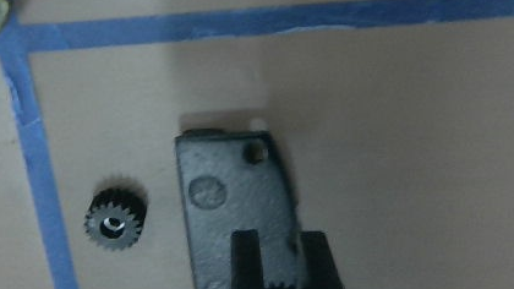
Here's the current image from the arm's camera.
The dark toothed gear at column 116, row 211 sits 207 millimeters from the camera.
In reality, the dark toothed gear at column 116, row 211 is 21 millimeters wide.
